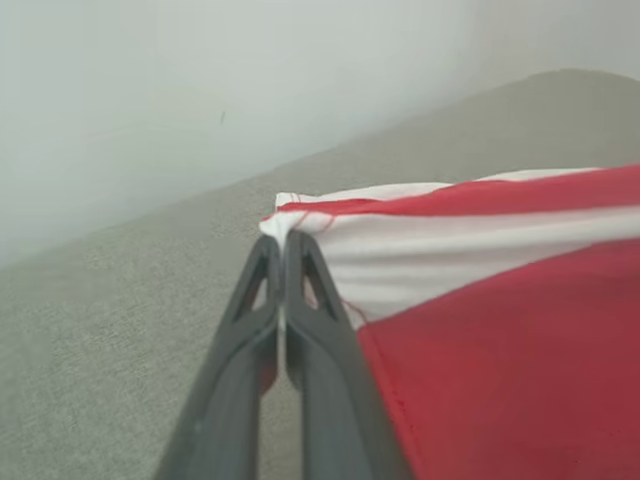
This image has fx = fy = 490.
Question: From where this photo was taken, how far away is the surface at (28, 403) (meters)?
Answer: ~0.227 m.

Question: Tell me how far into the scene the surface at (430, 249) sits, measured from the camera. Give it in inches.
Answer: ~4.9 in.

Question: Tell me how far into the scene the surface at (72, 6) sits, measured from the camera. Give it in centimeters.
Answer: ~40.0 cm.

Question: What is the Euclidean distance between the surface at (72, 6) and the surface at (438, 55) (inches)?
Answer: ~18.8 in.

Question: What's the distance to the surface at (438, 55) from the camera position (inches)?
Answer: ~27.1 in.

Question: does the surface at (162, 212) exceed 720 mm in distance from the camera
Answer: No.

